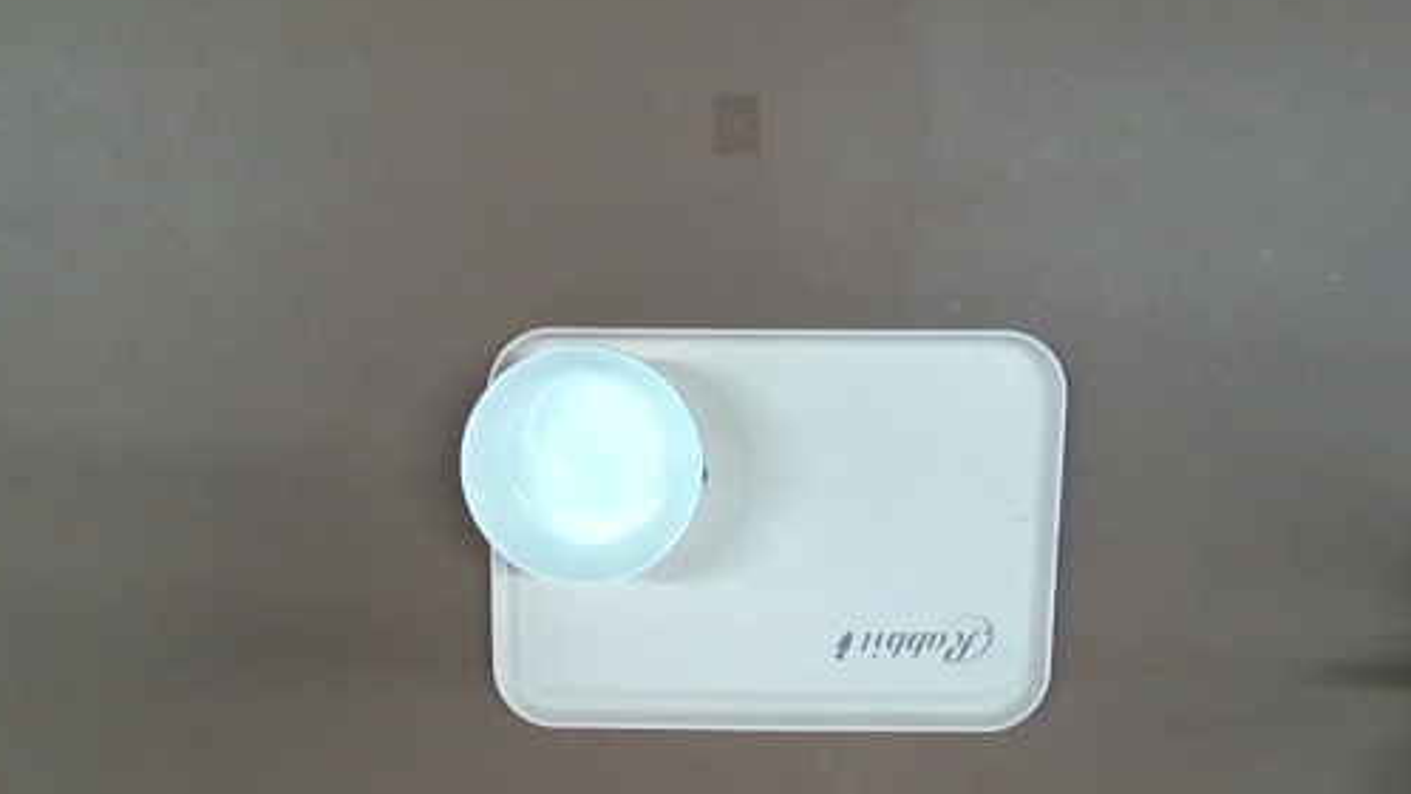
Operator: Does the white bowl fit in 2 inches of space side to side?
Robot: no
